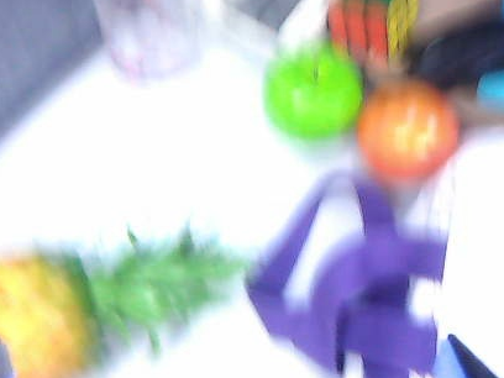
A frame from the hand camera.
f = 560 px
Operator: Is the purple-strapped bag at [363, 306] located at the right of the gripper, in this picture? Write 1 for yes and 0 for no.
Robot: 1
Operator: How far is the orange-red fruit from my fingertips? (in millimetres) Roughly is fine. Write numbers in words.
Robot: three hundred twenty-seven millimetres
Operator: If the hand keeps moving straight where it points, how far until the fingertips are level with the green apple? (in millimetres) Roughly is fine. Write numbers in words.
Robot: three hundred five millimetres
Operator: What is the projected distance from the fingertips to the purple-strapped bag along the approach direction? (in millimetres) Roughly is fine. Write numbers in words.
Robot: one hundred seventy-nine millimetres
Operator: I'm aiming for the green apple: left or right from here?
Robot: right
